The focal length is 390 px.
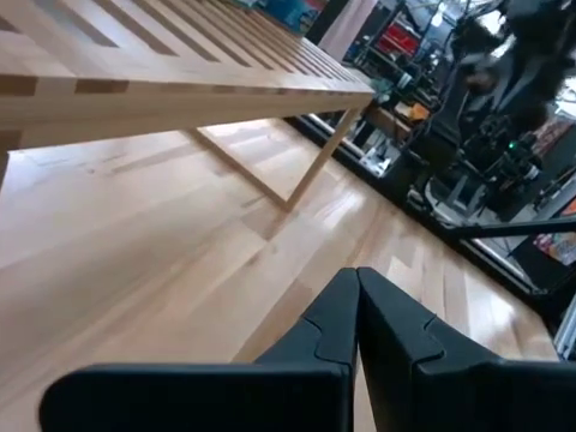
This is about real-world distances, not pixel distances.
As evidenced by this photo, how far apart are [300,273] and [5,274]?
23.0 centimetres

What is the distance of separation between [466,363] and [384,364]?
0.85 inches

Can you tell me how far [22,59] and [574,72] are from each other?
0.528 m

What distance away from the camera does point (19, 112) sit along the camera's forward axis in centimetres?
8.3

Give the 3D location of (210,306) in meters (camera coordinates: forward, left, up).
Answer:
(0.291, 0.056, -0.066)

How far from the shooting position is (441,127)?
0.641m

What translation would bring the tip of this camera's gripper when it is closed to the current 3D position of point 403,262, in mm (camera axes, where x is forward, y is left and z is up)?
(430, -144, -45)

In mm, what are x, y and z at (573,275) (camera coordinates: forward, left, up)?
(641, -506, -106)

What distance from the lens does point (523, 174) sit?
6.106 feet

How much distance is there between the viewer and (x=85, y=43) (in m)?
0.104

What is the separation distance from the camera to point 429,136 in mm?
652

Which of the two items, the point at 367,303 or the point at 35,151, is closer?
the point at 367,303

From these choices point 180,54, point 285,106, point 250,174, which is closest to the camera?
point 180,54

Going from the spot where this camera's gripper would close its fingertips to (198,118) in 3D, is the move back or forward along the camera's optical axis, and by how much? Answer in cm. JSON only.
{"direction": "forward", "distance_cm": 3.3}

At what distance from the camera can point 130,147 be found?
39.7cm

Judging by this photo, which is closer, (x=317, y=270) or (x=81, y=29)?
(x=81, y=29)

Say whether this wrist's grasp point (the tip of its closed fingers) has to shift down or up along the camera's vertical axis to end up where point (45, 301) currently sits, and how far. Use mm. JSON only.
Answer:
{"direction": "down", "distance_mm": 29}

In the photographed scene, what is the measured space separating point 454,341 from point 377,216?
22.69 inches

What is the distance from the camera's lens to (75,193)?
12.15 inches

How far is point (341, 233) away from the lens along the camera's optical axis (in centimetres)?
50.4

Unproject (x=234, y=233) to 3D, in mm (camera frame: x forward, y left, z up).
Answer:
(379, 50, -17)

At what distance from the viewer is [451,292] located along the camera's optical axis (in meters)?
0.542

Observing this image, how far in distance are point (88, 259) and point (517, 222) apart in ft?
2.199

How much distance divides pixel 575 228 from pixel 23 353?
2.436 ft

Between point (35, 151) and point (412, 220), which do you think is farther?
point (412, 220)

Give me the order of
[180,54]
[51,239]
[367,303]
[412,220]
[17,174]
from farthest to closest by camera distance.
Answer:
[412,220] → [17,174] → [51,239] → [180,54] → [367,303]

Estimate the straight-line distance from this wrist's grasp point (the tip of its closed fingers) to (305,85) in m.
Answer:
0.145
